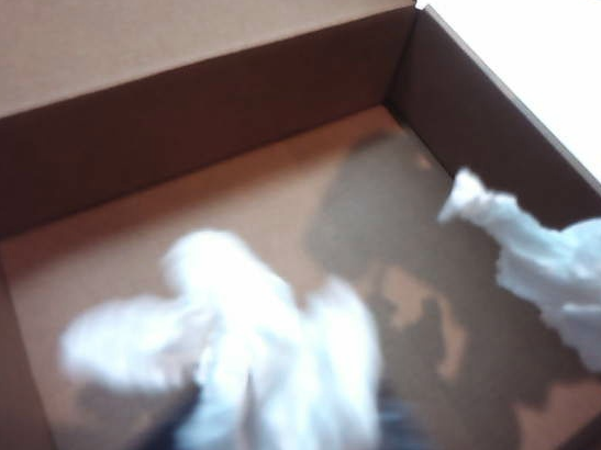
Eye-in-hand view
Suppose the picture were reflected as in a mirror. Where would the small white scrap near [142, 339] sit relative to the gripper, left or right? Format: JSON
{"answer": "right"}
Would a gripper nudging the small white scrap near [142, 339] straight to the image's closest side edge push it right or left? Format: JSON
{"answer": "left"}
